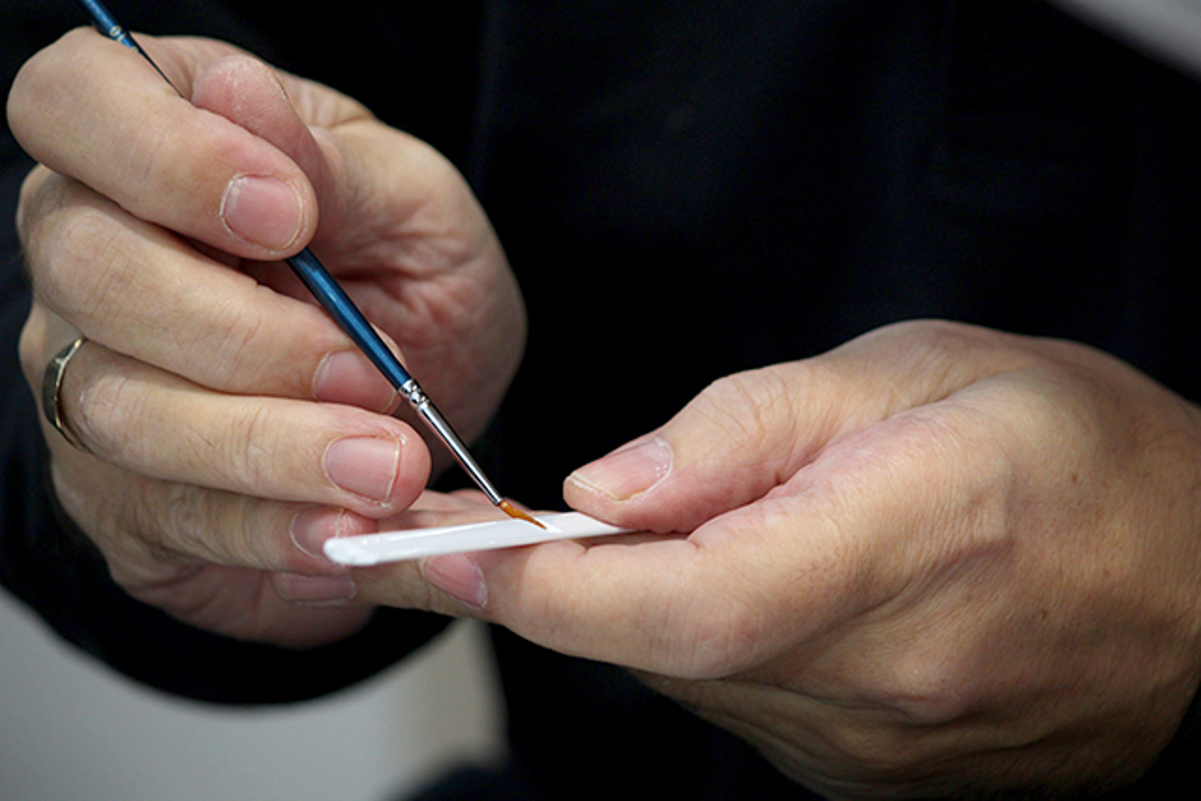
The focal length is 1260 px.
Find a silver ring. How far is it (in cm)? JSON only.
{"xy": [55, 392], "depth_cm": 21.4}
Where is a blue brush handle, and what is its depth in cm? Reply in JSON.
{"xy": [348, 316], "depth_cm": 20.9}
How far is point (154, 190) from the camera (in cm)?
19.5
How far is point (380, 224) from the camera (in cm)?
23.8
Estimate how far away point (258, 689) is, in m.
0.278
